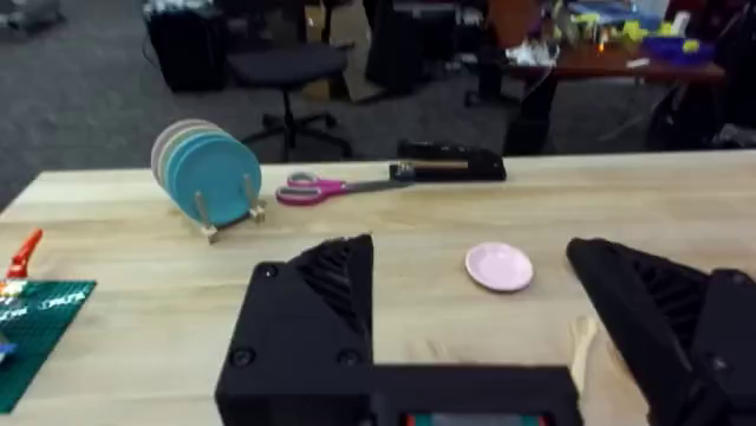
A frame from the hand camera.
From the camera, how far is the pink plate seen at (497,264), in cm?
about 52.8 centimetres
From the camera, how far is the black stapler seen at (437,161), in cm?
about 66.4 centimetres
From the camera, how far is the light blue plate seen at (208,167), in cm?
about 54.1 centimetres
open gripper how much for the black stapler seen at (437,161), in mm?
about 58 millimetres
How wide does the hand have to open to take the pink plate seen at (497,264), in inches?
about 3.1 inches
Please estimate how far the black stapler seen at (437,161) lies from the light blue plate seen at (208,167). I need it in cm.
about 33.1 centimetres
